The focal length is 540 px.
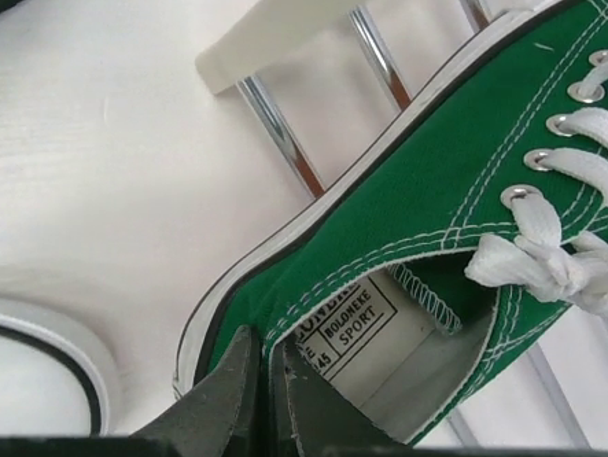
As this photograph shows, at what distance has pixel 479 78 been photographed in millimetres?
172

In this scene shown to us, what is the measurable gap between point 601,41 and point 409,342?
109mm

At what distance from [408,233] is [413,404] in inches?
1.94

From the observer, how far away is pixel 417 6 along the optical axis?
274mm

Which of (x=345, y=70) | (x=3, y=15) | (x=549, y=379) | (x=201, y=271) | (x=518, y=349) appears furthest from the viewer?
(x=549, y=379)

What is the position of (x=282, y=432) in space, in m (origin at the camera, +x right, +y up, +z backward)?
(-0.003, -0.031, -0.079)

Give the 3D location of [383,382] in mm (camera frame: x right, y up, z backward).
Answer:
(24, -46, -159)

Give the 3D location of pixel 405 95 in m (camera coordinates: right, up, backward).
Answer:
(0.050, 0.065, -0.271)

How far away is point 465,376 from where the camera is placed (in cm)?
14.0

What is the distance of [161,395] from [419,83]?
19.7cm

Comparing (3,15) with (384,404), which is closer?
(384,404)

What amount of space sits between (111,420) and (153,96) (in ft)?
0.433

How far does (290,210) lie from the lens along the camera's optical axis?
25.6cm

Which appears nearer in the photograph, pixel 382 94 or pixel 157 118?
pixel 157 118

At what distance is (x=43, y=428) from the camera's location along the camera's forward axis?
179 millimetres

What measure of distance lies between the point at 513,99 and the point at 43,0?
176mm

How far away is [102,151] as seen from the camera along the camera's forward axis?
0.724ft

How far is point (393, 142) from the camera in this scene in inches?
6.91

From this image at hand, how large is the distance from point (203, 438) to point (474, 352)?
0.092m

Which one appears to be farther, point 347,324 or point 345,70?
point 345,70

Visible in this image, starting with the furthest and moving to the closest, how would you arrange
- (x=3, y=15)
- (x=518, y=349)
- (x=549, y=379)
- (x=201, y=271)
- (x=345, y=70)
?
(x=549, y=379) > (x=345, y=70) > (x=201, y=271) > (x=3, y=15) > (x=518, y=349)

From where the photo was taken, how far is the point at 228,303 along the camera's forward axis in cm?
15.2

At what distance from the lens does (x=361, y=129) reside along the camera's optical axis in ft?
0.881
